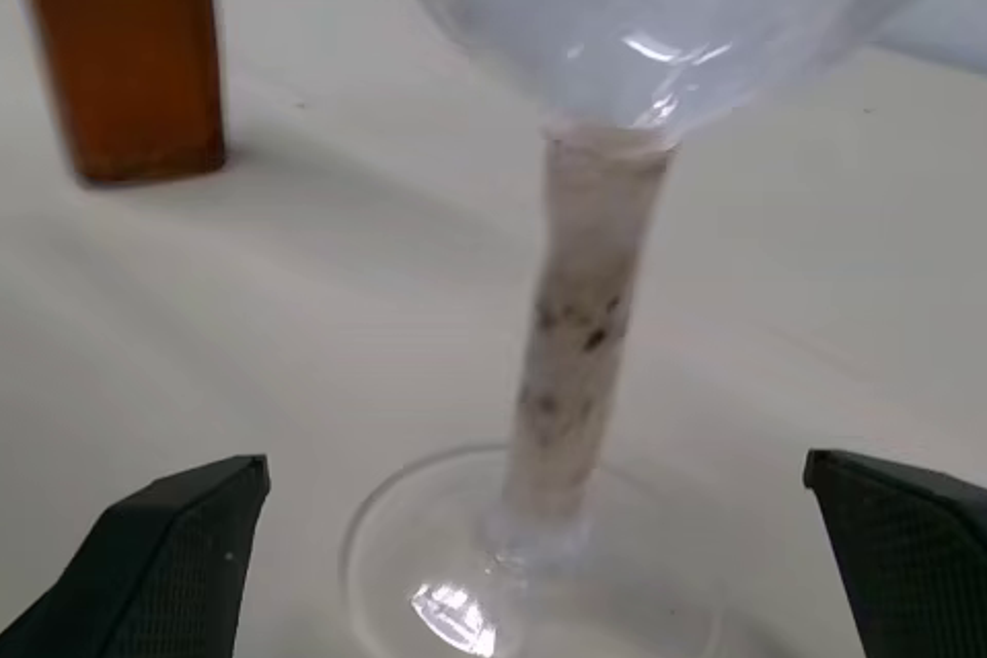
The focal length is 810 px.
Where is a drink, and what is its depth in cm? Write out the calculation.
Position in the image: (128, 27)
Opposite edges: (48, 69), (217, 52)
Size in pixels = √((217 - 48)² + (69 - 52)²) = 170 px
True size ≈ 5.6 cm
Distance = focal length · true size / size in pixels = 810 · 5.6 / 170 = 26.7 cm
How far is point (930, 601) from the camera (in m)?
0.077
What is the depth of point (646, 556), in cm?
14.7
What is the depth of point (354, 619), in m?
0.136
